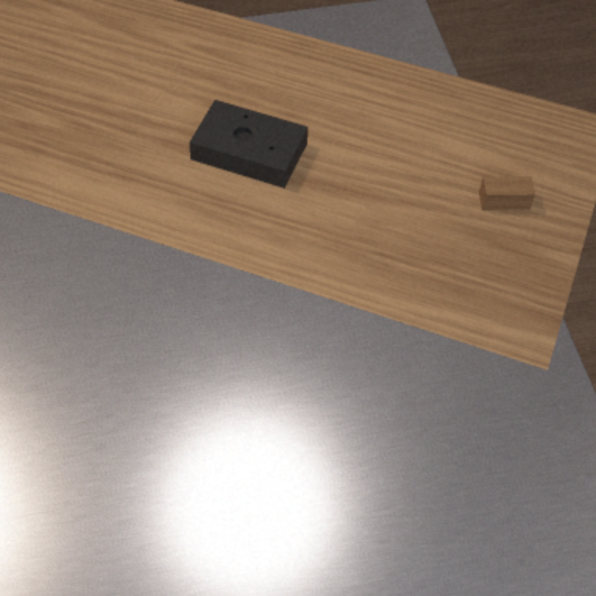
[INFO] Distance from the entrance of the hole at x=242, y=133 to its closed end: 6 mm
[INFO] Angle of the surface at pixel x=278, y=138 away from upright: 90°
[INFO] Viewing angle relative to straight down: 35°
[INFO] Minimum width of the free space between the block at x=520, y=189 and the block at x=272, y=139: 177 mm
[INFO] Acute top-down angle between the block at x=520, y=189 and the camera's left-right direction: 3°
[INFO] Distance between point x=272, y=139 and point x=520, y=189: 242 mm
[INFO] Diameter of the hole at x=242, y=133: 19 mm
